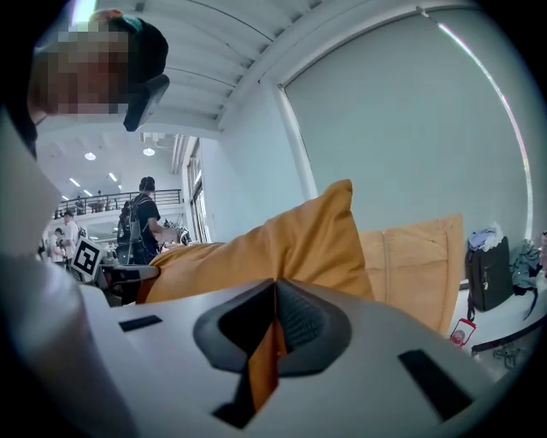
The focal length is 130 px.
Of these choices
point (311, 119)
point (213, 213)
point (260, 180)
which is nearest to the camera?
point (311, 119)

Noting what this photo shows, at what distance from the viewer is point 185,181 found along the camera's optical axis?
5.566 m

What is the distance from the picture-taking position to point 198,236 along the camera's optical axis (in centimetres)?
485.1

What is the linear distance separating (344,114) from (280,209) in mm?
895

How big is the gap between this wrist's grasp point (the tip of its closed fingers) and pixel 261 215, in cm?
116.3

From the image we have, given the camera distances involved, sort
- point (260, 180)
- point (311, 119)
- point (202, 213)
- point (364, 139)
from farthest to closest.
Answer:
point (202, 213), point (260, 180), point (311, 119), point (364, 139)

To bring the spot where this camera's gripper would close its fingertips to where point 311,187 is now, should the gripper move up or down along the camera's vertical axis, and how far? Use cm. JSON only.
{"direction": "up", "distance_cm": 27.1}

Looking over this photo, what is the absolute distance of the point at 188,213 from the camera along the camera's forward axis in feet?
17.775

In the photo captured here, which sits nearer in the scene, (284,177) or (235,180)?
(284,177)

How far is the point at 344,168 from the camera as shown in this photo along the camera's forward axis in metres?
0.817

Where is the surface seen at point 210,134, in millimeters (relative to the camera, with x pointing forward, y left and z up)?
(1698, 1010, 1264)

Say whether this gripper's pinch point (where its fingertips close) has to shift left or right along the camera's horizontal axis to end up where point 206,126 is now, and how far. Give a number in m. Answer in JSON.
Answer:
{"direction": "left", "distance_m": 1.028}

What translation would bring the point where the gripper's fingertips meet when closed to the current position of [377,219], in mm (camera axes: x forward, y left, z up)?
(604, -663, 31)

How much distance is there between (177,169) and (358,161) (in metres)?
8.370

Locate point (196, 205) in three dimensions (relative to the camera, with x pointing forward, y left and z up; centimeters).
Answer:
(466.5, 315.5, 40.6)

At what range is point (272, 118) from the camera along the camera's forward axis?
1.016 meters

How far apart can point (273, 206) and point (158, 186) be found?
25.010 feet

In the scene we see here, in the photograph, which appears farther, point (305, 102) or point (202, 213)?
point (202, 213)

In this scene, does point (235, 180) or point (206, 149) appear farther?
point (206, 149)

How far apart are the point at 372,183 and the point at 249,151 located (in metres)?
1.191

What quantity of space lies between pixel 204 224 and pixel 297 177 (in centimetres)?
401.5

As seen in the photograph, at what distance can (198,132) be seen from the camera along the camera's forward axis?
5.143ft

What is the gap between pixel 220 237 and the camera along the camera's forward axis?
87.34 inches

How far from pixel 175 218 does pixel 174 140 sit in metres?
3.874

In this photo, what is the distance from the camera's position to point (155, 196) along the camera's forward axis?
531.7 centimetres

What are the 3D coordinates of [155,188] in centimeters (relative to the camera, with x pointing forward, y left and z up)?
(528.0, 626.4, 143.2)

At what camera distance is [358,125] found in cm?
69.1
